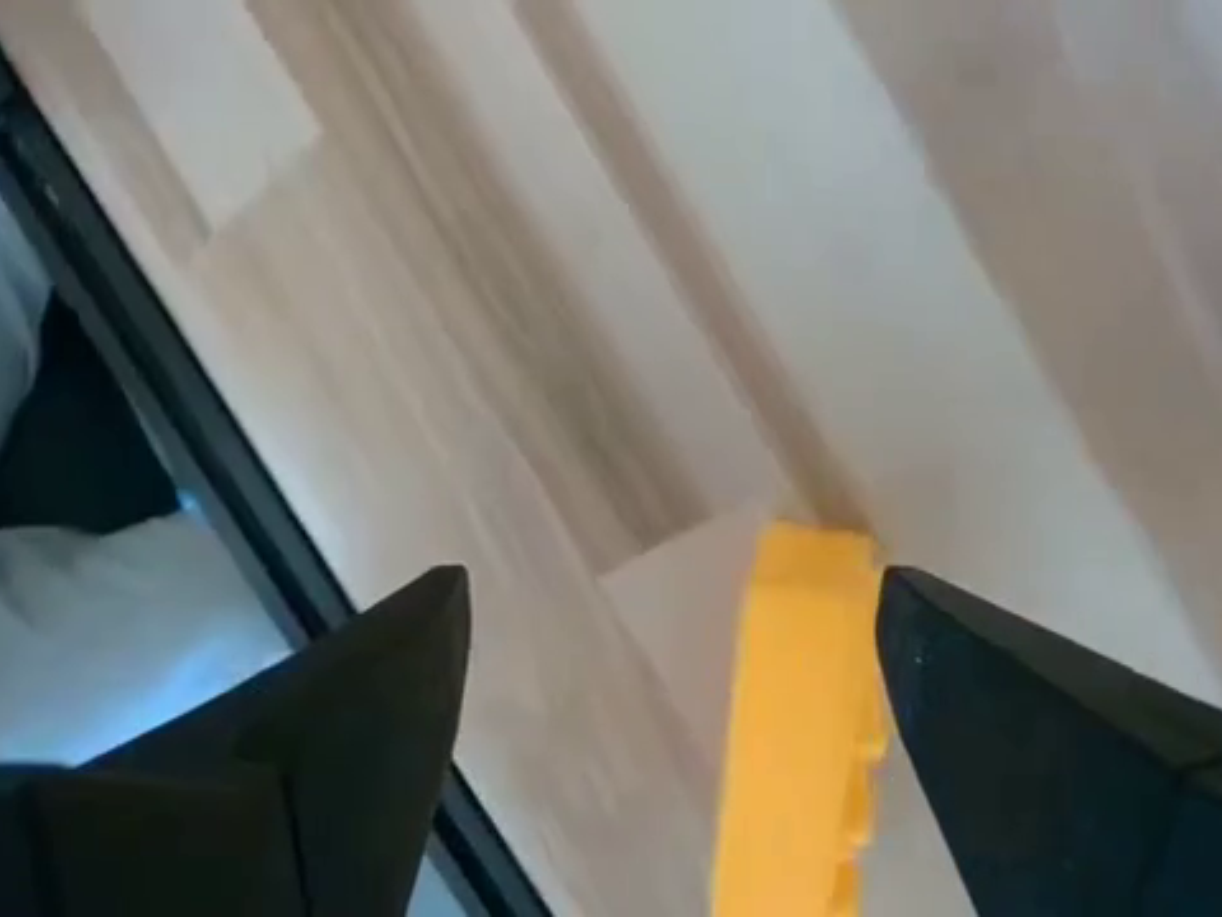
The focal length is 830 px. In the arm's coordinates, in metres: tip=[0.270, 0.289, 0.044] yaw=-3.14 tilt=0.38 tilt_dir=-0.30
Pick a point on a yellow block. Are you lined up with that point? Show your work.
Yellow block: pixel (798, 714)
Spot straight below the gripper: (746, 511)
Gap right in the image ≈ 0.015 m
Gap up in the image ≈ -0.020 m
Image right, in the arm's axes = (cos(yaw), sin(yaw)) = (cos(-3.14), sin(-3.14)) = (-1.000, -0.002)
Image up, in the arm's axes = (-sin(yaw), cos(yaw)) = (0.002, -1.000)
Move = gap right × image right + gap up × image up = 0.015 × (-1.000, -0.002) + (-0.020) × (0.002, -1.000) = (-0.015, 0.020) m
Goal = tip + move = (0.270, 0.289) + (-0.015, 0.020) = (0.255, 0.309) m
Distance to move = √((-0.015)² + 0.020²) = 0.025 m
Lined up (within 0.02 m)? 0.025 ≥ 0.02, so no
